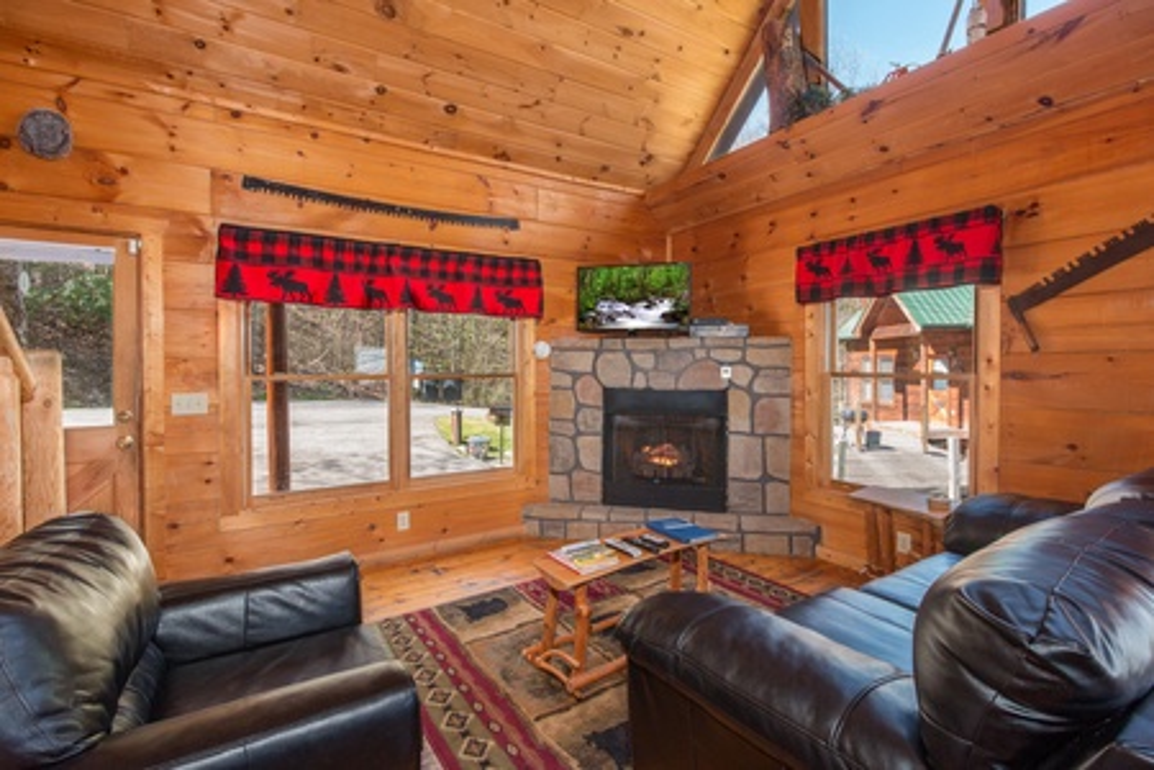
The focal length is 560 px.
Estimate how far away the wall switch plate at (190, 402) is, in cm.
303.5
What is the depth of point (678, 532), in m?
2.670
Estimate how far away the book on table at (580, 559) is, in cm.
232.2
